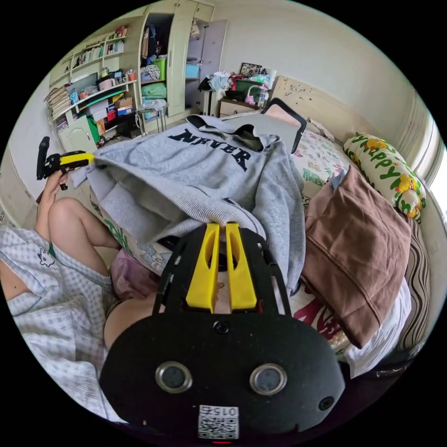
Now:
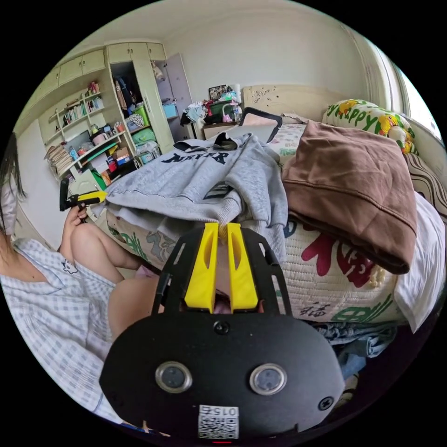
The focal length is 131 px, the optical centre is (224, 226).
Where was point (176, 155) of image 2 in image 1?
[188, 132]
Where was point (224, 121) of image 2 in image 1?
[245, 101]
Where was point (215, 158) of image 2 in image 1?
[235, 156]
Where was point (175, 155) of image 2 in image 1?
[187, 131]
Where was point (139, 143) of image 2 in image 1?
[147, 97]
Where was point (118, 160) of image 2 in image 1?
[119, 110]
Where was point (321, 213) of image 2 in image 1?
[325, 289]
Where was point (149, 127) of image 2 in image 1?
[163, 82]
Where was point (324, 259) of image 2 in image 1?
[310, 318]
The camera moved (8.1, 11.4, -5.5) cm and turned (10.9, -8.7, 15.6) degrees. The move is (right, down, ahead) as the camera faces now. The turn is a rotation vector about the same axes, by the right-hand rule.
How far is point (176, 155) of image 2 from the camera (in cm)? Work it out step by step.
In image 1: (188, 132)
Lens distortion: too large to triangulate
Depth ≈ 58.7 cm
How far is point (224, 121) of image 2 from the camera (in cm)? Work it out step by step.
In image 1: (245, 101)
Lens distortion: too large to triangulate
Depth ≈ 161.7 cm
